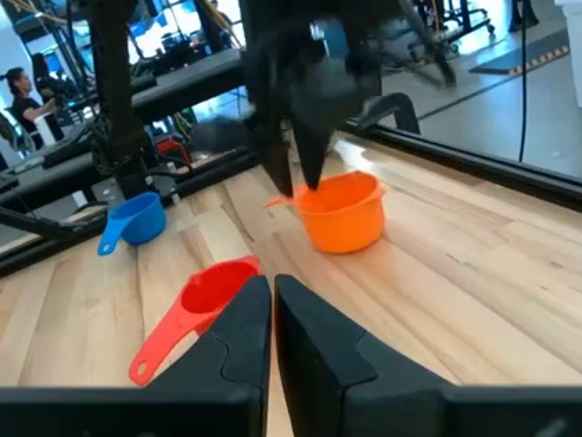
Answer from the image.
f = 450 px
left/right distance from the fingertips to the orange cup
(Unit: cm) It's 9.0 centimetres to the right.
Question for the scene: gripper goes 40 centimetres ahead in its facing direction — is the orange cup still beyond it? Return a boolean. false
